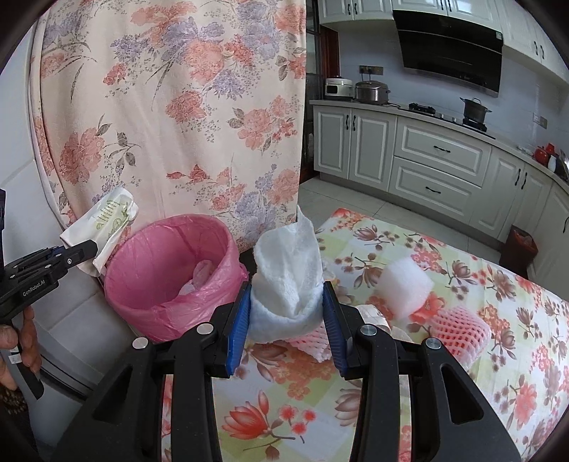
Q: If the image is cropped to the columns between its left edge and the white tissue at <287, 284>'s center, is the white foam block at <404, 284>'s center inside the crop?
A: no
Q: If a laser pointer held at the white foam block at <404, 284> put its dot on the white tissue, in which direction across the image was it shining, left or right?
A: left
Q: If the white tissue and the white foam block at <404, 284> swapped places, would the white tissue look bigger to the camera afterward?
A: no
